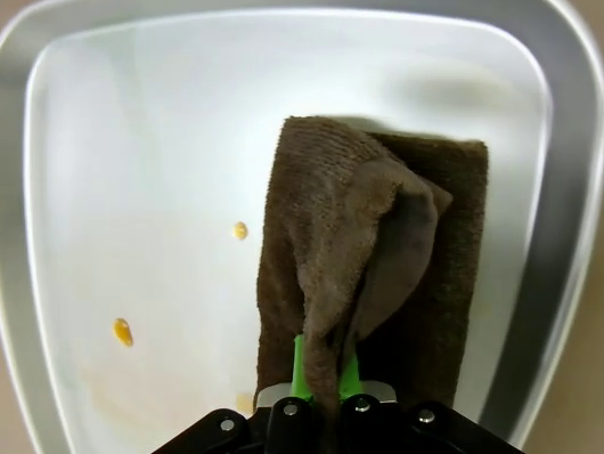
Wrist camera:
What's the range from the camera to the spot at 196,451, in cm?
It's about 8.3 cm away.

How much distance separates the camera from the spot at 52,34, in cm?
18.1 cm, roughly.

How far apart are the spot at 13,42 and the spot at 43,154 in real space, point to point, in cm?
Around 6.9 cm.

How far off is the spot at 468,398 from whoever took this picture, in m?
Roughly 0.164 m from the viewpoint.

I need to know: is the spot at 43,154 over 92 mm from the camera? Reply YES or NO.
YES

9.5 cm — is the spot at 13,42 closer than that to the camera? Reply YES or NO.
NO

